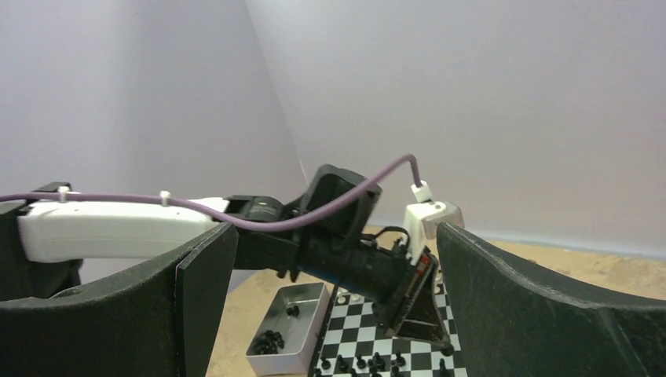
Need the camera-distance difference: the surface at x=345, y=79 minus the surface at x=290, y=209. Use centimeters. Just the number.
48.2
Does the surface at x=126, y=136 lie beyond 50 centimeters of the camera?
yes
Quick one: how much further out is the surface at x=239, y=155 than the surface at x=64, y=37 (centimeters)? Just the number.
29.4
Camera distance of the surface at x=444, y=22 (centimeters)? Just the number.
63.9
